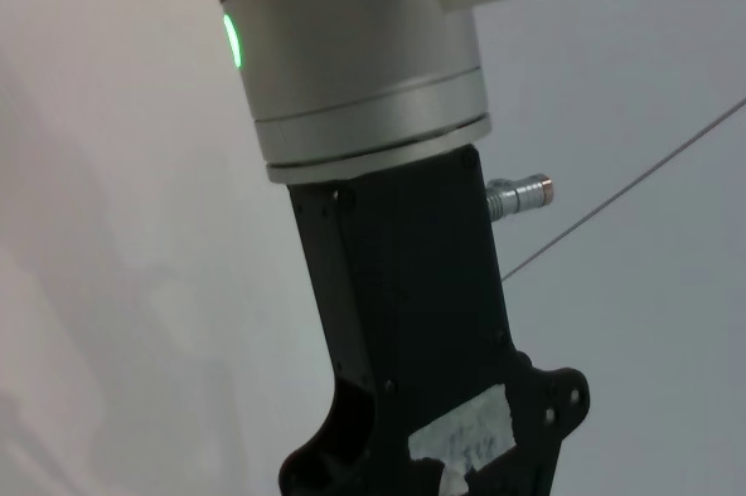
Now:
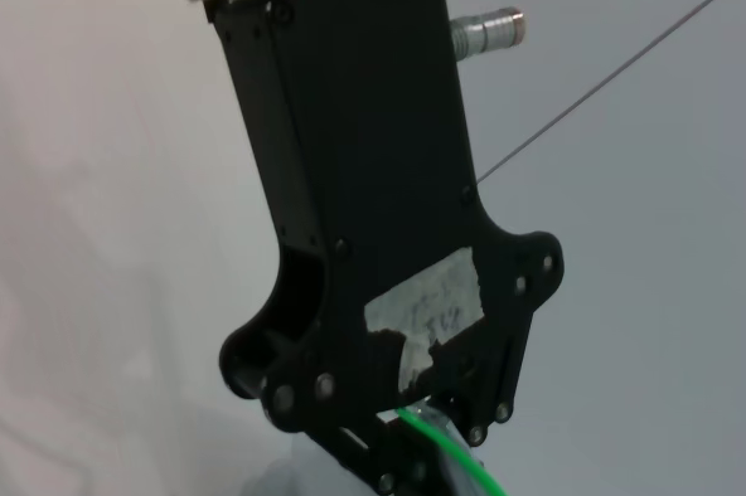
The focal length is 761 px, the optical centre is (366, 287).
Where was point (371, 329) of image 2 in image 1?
[413, 457]
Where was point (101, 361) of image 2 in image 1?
[175, 451]
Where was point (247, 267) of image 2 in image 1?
[307, 360]
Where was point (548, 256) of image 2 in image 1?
[575, 389]
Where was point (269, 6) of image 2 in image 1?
[336, 195]
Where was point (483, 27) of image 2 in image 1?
[515, 192]
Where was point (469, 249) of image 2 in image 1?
[502, 386]
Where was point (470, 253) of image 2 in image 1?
[503, 389]
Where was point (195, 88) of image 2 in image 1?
[266, 197]
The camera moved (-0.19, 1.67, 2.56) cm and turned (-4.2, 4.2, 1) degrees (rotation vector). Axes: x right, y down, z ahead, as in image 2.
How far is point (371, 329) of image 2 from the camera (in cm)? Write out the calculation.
Match in image 1: (413, 457)
Lens distortion: small
Without the rotation = (413, 457) rotated by (4.2, -4.2, -1) degrees = (359, 399)
Disparity in y = 399 - 329 = 70 px
Pixels from centre = 399 - 287 = 112 px
Depth = (focal length · move down - pixels from centre · move ahead) / disparity = (761 · 1.67 - 112 · 2.56) / 70 = (1270.87 - 286.72) / 70 = 984.15 / 70 = 14.1 cm
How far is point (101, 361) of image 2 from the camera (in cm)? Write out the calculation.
Match in image 1: (175, 451)
Lens distortion: small
Without the rotation = (175, 451) rotated by (4.2, -4.2, -1) degrees = (120, 400)
Disparity in y = 400 - 361 = 39 px
Pixels from centre = 400 - 287 = 113 px
Depth = (focal length · move down - pixels from centre · move ahead) / disparity = (761 · 1.67 - 113 · 2.56) / 39 = (1270.87 - 289.28) / 39 = 981.59 / 39 = 25.2 cm
